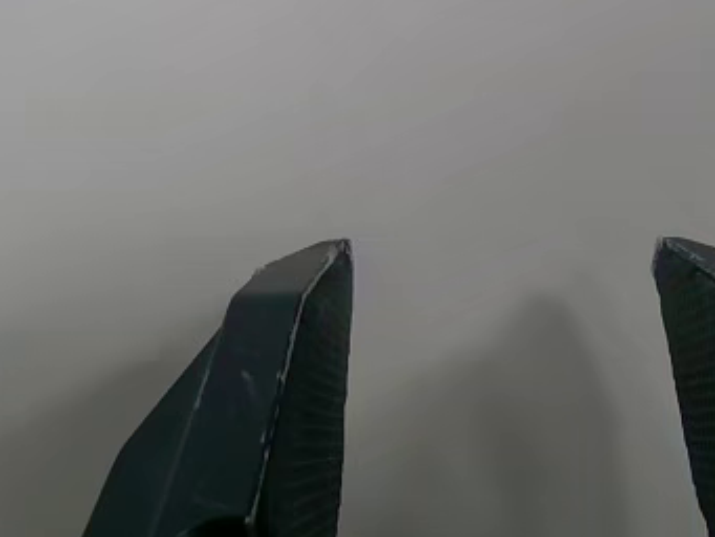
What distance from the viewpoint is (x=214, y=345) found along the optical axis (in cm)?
7.6

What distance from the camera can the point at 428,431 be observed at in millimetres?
104

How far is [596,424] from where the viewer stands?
10.2 cm

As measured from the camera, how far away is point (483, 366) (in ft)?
0.356

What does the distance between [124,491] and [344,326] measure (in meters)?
0.046

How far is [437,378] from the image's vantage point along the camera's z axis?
0.108 m

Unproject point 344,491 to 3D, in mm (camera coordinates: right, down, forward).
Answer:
(-1, 26, 100)

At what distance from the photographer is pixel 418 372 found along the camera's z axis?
0.357 ft

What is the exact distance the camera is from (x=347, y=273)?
112mm

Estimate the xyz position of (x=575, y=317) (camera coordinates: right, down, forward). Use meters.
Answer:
(0.030, 0.007, 0.111)

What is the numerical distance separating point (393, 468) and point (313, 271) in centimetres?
2.6

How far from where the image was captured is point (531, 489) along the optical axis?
9.9cm

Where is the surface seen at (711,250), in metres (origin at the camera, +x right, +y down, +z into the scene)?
(0.043, -0.002, 0.097)

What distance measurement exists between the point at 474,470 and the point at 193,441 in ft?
0.147

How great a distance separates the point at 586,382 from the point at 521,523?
0.020 m

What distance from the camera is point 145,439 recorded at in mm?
69
